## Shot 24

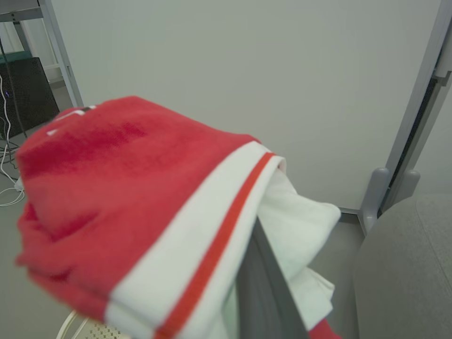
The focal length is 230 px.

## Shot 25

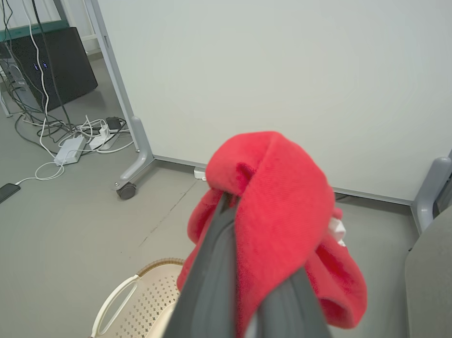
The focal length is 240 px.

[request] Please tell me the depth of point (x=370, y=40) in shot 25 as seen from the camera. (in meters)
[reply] About 0.459 metres
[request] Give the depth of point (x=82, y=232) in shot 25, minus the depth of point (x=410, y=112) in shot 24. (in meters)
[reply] 0.242 metres
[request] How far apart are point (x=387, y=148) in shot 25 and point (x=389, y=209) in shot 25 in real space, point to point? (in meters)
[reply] About 0.260 metres
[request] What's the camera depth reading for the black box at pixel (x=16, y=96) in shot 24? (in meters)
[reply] About 1.527 metres
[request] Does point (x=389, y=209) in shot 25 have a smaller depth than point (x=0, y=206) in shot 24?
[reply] Yes
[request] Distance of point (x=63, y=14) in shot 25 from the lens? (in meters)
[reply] About 1.862 metres
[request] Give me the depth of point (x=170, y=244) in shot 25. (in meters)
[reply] About 0.713 metres
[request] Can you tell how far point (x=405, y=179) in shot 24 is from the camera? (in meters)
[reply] About 0.638 metres
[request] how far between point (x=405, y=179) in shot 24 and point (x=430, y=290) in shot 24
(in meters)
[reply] About 0.465 metres
